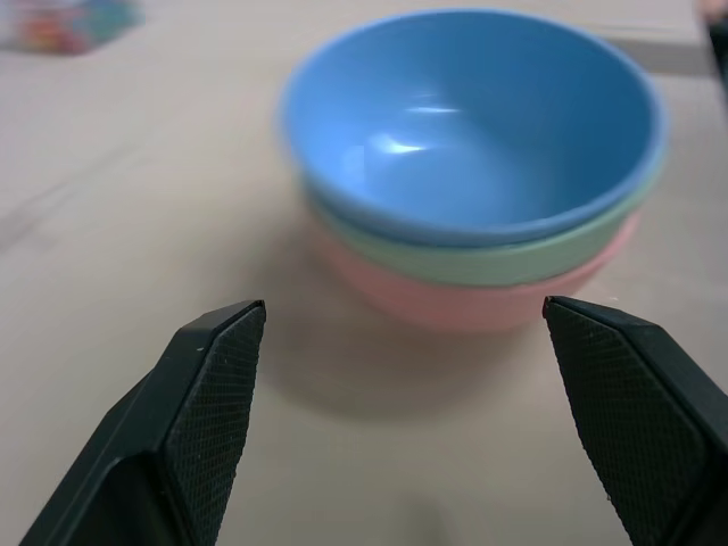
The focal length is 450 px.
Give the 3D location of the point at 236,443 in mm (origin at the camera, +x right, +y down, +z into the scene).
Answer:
(-23, 30, 81)

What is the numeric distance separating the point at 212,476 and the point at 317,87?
16.4cm

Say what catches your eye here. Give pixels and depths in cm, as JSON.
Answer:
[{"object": "green bowl", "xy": [501, 258], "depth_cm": 12.7}]

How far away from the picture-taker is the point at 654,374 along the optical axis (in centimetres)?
6.5

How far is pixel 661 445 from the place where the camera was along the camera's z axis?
63mm

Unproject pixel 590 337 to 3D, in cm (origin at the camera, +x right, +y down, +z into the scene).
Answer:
(4.2, 1.2, 8.3)

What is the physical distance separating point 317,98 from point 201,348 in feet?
0.485

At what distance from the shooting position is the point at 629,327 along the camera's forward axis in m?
0.075

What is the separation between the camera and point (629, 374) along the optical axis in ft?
0.231

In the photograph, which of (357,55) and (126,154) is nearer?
(357,55)

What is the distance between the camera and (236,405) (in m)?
0.081

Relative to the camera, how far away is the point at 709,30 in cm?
39.9

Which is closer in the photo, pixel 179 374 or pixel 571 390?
pixel 179 374

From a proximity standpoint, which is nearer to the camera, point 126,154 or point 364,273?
point 364,273

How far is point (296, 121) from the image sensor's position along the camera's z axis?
177 millimetres

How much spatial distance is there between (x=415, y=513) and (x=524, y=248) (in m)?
0.093

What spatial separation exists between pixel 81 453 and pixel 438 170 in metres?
0.193

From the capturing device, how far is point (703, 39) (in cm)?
38.4
